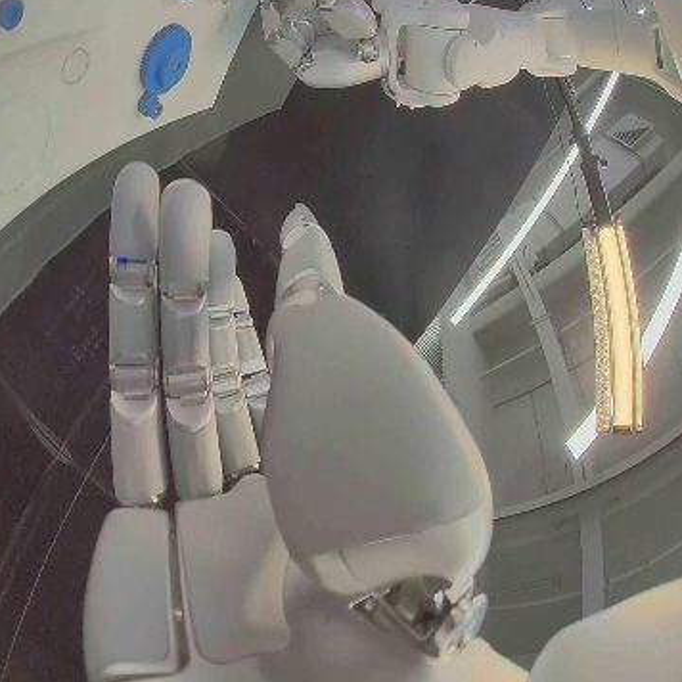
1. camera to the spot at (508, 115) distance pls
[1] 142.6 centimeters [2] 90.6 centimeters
[2]
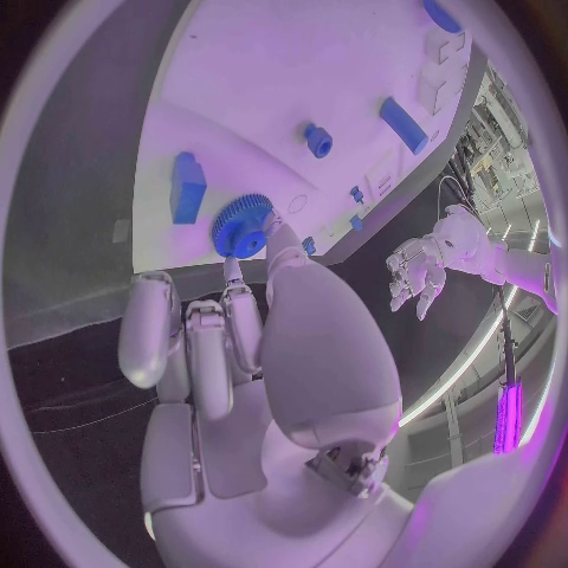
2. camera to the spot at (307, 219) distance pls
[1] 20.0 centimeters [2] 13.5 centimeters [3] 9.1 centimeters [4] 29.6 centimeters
[1]
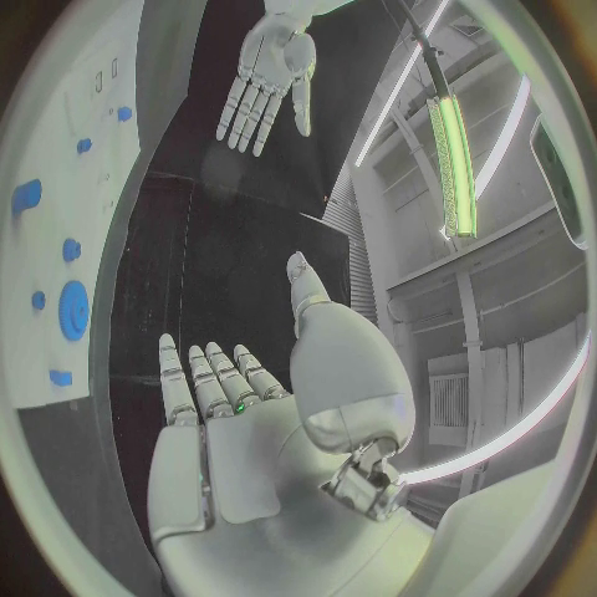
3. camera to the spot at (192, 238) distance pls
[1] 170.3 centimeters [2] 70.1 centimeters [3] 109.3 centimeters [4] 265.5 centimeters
[2]
